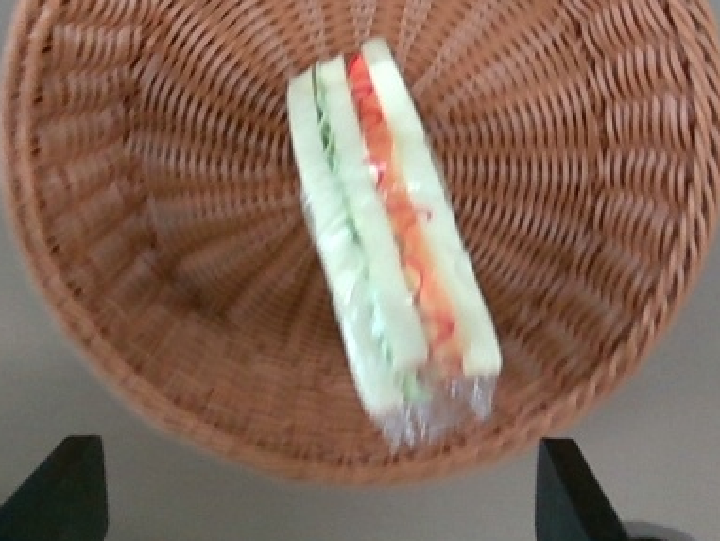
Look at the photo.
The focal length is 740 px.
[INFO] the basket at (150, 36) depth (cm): 32.0
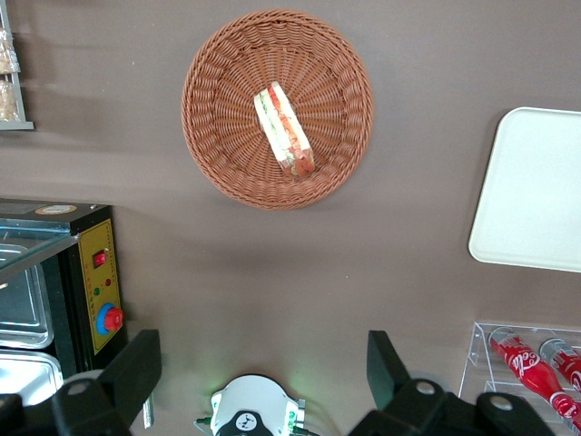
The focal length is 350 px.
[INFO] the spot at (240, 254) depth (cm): 66.7
